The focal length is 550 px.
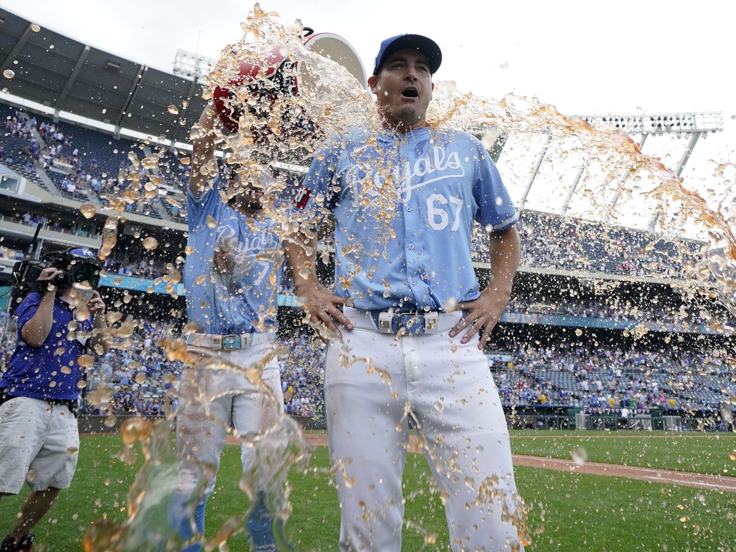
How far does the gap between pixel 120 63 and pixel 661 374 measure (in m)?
30.0

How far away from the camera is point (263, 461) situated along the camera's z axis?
2114 mm

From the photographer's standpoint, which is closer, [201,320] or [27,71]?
[201,320]

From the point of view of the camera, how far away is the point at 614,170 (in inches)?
178

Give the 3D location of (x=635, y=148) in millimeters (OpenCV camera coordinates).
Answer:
(1941, -928, 3957)

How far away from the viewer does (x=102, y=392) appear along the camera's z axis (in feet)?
7.14

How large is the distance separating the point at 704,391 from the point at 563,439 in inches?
566

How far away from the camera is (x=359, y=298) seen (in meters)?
1.97

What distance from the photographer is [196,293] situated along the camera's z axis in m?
3.24

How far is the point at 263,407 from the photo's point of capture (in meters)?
3.01

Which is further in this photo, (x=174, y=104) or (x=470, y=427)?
(x=174, y=104)

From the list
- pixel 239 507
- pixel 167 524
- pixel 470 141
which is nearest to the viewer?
pixel 167 524

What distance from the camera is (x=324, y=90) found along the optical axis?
3327 mm

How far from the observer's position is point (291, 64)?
3241 mm

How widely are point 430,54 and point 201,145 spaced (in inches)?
54.3

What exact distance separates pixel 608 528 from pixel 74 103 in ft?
96.4

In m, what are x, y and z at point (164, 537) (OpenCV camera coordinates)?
(-0.60, 0.77, 1.65)

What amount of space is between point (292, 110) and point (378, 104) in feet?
3.31

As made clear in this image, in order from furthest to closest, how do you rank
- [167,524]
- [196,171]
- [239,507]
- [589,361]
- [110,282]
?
[589,361], [110,282], [239,507], [196,171], [167,524]

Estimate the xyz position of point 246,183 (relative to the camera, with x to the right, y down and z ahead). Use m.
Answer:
(-0.72, -0.55, 3.32)

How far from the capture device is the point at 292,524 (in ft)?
15.9

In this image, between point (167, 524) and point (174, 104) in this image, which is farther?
point (174, 104)

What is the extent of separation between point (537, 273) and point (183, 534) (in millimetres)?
27394
